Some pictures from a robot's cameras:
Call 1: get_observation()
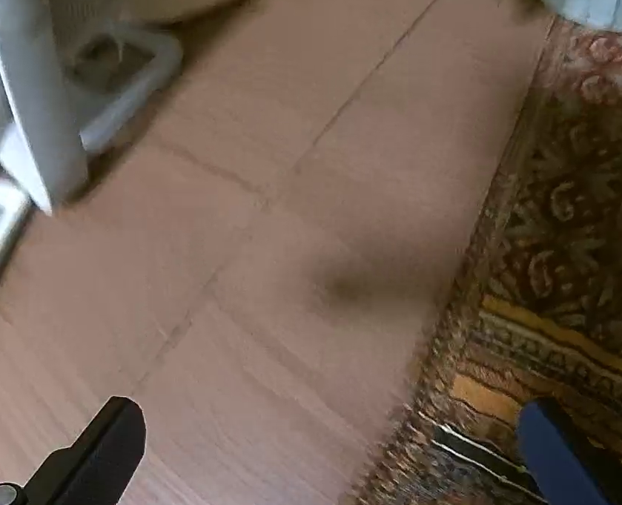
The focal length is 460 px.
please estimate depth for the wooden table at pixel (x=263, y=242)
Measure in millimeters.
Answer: 221 millimetres.
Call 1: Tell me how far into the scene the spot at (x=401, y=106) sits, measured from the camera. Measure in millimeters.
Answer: 239 millimetres.
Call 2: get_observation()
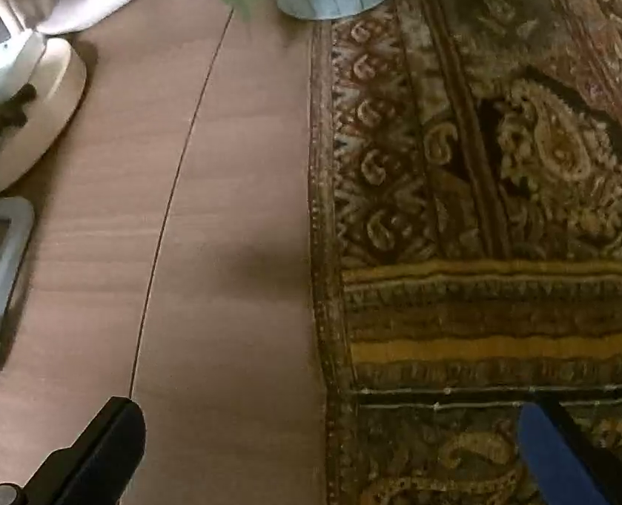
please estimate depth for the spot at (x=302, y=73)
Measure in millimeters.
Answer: 299 millimetres.
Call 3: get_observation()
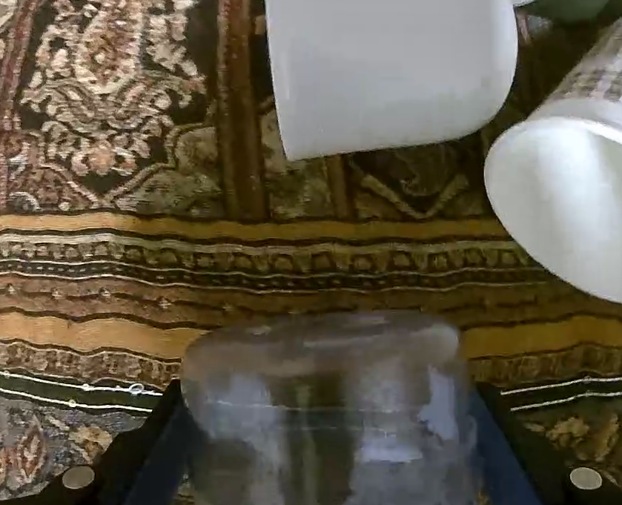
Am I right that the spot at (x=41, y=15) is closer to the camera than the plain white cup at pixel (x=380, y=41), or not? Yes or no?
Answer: No.
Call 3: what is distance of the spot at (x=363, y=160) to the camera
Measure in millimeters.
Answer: 157 millimetres.
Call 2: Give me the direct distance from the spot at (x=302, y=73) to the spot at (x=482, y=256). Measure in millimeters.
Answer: 176 millimetres.
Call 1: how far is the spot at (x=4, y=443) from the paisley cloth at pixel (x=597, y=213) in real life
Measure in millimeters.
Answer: 347 millimetres.
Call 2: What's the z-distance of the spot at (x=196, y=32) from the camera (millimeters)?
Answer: 357 millimetres.
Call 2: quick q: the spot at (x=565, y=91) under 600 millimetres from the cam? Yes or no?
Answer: Yes.
